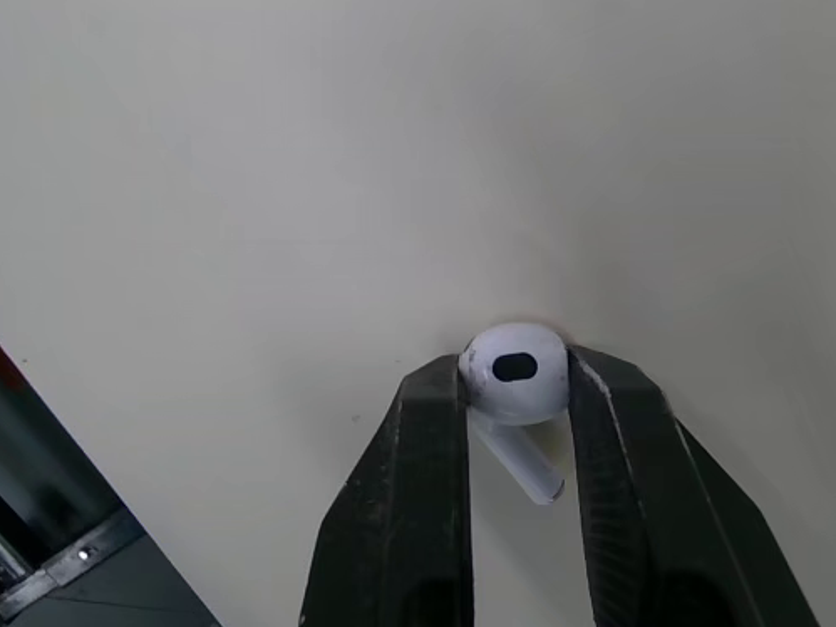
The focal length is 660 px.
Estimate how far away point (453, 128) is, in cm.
9.3
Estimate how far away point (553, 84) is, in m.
0.089
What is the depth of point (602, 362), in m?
0.088
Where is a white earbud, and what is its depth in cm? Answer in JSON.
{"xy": [513, 367], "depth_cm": 9.2}
